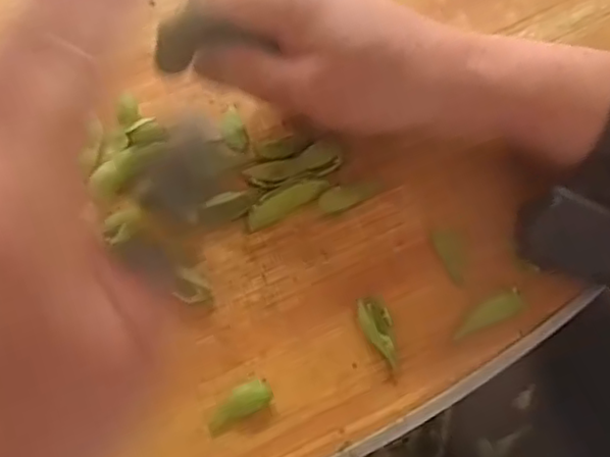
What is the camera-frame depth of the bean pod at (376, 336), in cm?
29.5
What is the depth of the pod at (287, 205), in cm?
31.6
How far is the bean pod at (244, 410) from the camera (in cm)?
28.3
